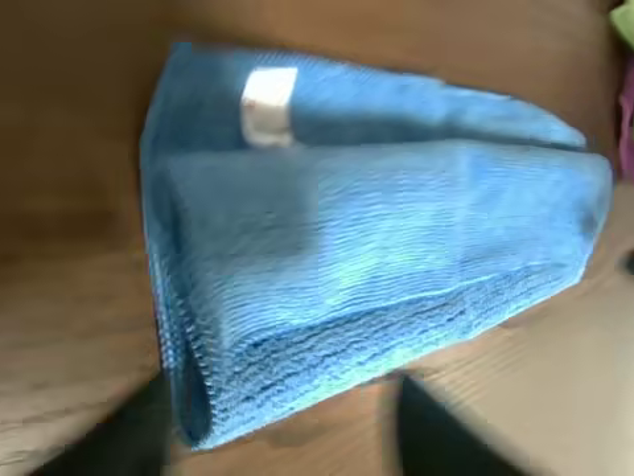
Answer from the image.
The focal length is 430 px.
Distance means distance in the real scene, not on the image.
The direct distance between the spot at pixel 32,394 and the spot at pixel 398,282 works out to 14 cm.
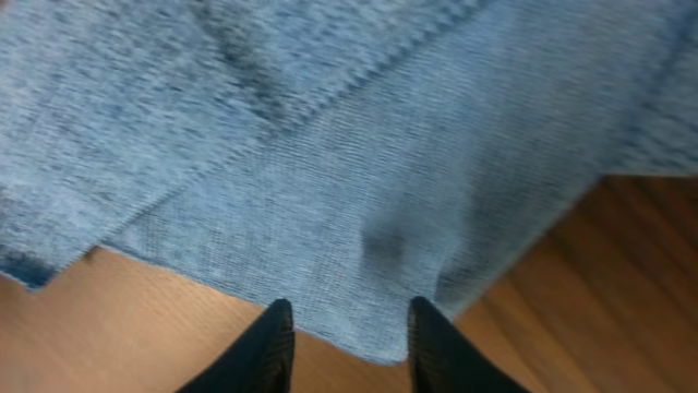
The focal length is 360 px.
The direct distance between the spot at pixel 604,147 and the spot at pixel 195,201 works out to 14 cm.
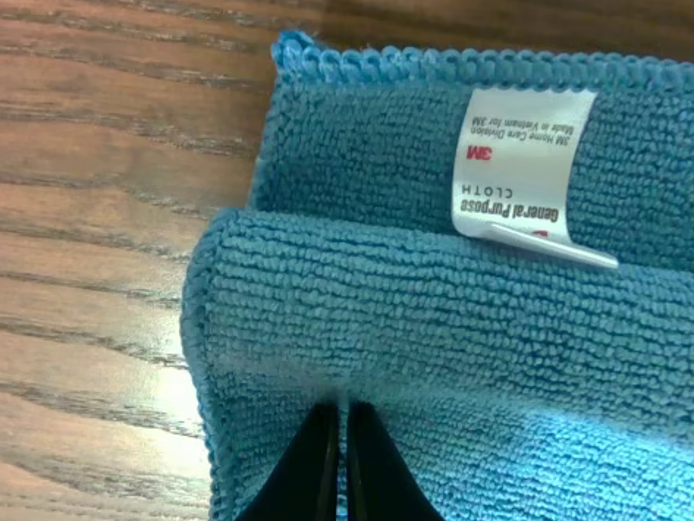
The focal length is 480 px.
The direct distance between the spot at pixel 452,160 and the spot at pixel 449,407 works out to 4 cm.
